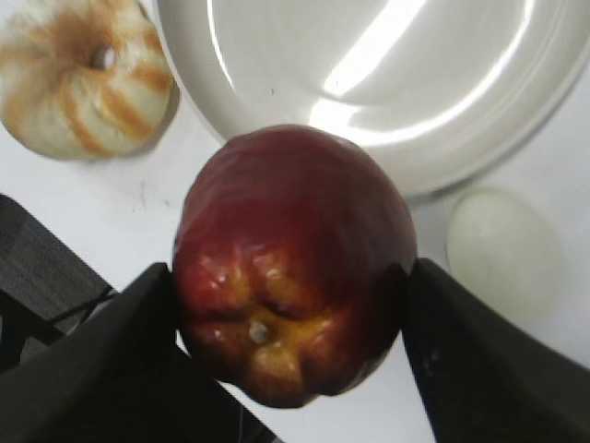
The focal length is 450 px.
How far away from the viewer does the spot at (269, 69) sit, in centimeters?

I'd estimate 22.0 centimeters.

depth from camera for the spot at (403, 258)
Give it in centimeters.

Somewhere near 11.8 centimeters.

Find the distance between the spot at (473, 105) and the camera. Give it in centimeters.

Somewhere near 19.1 centimeters.

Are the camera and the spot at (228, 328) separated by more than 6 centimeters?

Yes

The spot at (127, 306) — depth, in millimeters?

It's about 94 millimeters away.

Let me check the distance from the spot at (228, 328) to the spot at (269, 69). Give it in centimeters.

Around 15.2 centimeters.

